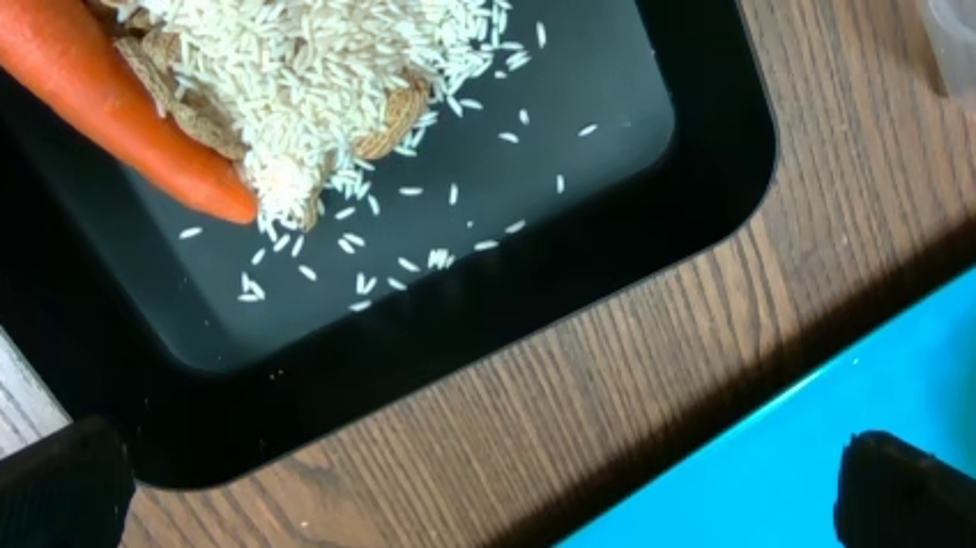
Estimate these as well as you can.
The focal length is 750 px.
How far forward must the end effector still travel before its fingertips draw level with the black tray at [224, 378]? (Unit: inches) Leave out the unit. 4.1
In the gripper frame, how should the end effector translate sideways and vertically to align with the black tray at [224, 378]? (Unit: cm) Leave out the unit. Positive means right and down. [-7.7, 7.3]
